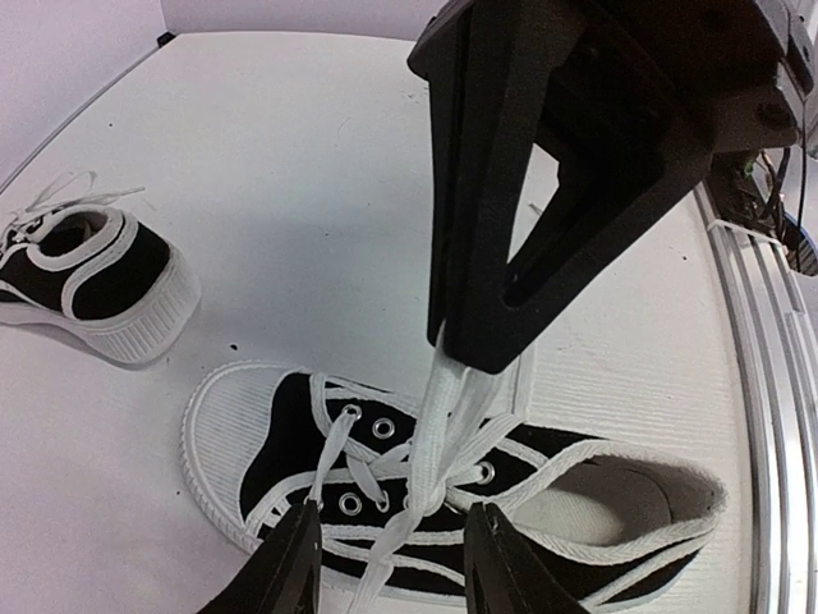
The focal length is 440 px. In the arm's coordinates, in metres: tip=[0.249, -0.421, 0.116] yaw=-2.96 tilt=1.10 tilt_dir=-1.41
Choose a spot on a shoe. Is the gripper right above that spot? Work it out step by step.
Shoe: at (615, 514)
Going straight down, the gripper lands at: (393, 540)
Offset right in the image ≈ 0.100 m
Offset up in the image ≈ 0.006 m
Image right, in the arm's axes = (cos(yaw), sin(yaw)) = (cos(-2.96), sin(-2.96)) = (-0.984, -0.181)
Image up, in the arm's axes = (-sin(yaw), cos(yaw)) = (0.181, -0.984)
Move = offset right * image right + offset up * image up = 0.100 * (-0.984, -0.181) + 0.006 * (0.181, -0.984) = (-0.097, -0.024) m
Target = tip + move = (0.249, -0.421) + (-0.097, -0.024) = (0.152, -0.445) m
Length of the move = sqrt((-0.097)^2 + (-0.024)^2) = 0.100 m
Lined up (within 0.02 m)? 0.100 >= 0.02, so no
